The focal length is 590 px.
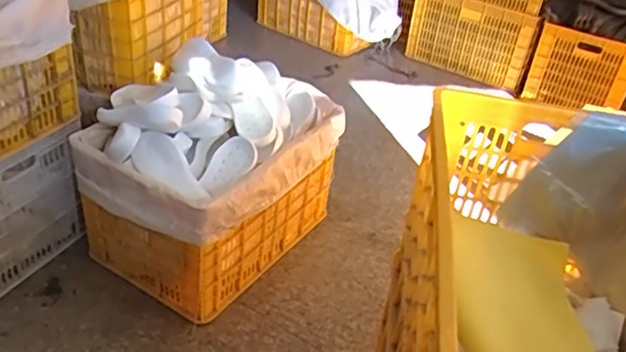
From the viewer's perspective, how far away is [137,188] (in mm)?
1387

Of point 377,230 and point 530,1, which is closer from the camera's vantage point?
point 377,230

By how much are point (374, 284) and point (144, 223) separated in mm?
701

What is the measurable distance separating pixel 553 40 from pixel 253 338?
2002 millimetres

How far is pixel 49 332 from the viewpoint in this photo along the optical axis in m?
1.48

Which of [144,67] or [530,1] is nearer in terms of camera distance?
[144,67]

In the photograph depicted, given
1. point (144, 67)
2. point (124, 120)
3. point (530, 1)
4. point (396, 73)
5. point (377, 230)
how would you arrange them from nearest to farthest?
point (124, 120)
point (144, 67)
point (377, 230)
point (530, 1)
point (396, 73)

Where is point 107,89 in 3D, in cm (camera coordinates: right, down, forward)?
(-57.8, -24.3, 164.8)

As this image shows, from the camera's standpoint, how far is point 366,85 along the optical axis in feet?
9.22

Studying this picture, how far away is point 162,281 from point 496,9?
197.6 centimetres

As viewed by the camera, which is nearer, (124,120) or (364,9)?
(124,120)

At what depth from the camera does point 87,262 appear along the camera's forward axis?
1676 millimetres

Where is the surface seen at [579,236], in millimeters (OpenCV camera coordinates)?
(522, 118, 1149)

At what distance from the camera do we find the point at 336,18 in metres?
2.77

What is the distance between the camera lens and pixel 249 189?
4.658 feet

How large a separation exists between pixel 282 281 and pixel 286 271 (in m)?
0.05

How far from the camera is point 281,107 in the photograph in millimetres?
1613

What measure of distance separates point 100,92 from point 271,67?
0.49 m

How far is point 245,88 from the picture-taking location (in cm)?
151.5

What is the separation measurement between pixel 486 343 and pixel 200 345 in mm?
803

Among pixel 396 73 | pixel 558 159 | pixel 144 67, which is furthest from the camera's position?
pixel 396 73

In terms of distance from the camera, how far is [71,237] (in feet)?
5.60

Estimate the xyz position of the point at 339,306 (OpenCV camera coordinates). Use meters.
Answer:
(0.077, 0.372, 1.664)
